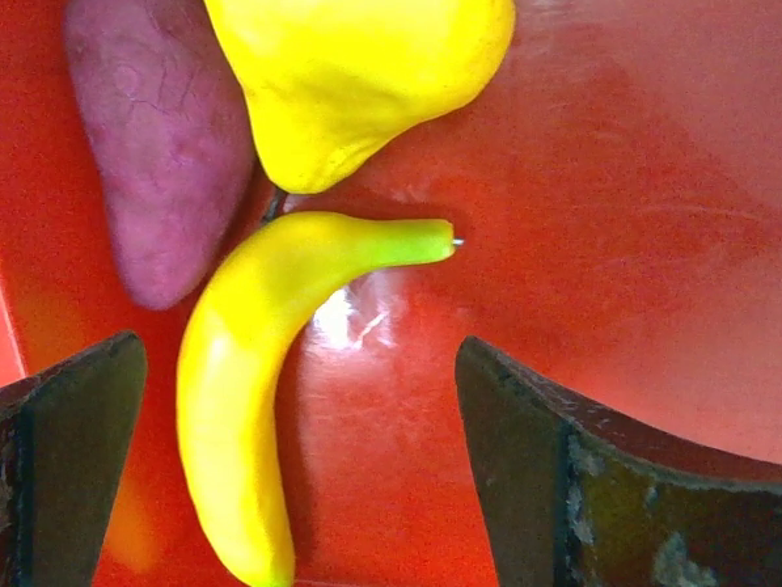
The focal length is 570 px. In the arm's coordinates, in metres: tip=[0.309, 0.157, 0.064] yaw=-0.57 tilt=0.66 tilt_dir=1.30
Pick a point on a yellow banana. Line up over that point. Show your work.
Yellow banana: pixel (312, 249)
Where the gripper would land: (321, 309)
Gap right in the picture ≈ -0.002 m
Gap up in the picture ≈ 0.020 m
Picture right, in the arm's axes = (cos(yaw), sin(yaw)) = (cos(-0.57), sin(-0.57)) = (0.842, -0.540)
Picture up, in the arm's axes = (-sin(yaw), cos(yaw)) = (0.540, 0.842)
Move = gap right × picture right + gap up × picture up = -0.002 × (0.842, -0.540) + 0.020 × (0.540, 0.842) = (0.009, 0.018) m
Target = tip + move = (0.309, 0.157) + (0.009, 0.018) = (0.318, 0.175) m
Distance to move = √(0.009² + 0.018²) = 0.02012 m
Already lined up (within 0.02 m)? 0.02012 ≥ 0.02, so no
